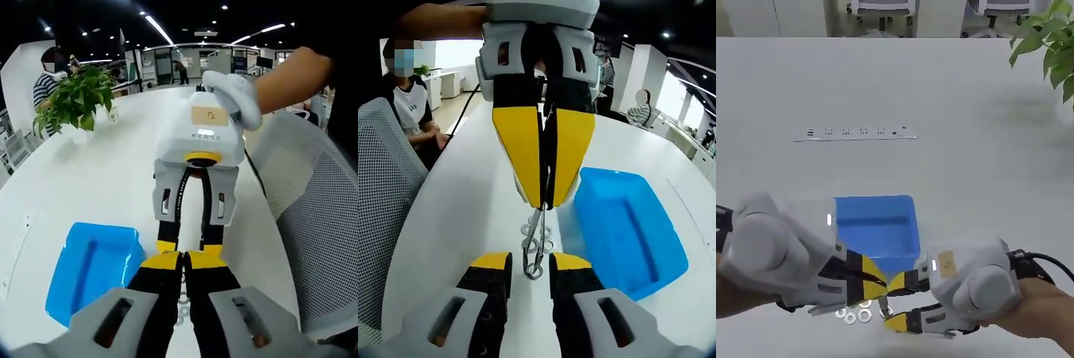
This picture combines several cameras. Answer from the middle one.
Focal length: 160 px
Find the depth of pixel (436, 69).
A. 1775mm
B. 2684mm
B.
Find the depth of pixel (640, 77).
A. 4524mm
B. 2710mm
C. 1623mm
B.
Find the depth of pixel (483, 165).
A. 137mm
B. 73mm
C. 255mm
C.
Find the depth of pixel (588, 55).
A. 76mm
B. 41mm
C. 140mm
A.
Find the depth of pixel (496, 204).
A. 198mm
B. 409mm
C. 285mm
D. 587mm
A.
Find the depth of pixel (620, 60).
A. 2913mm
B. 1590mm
A.
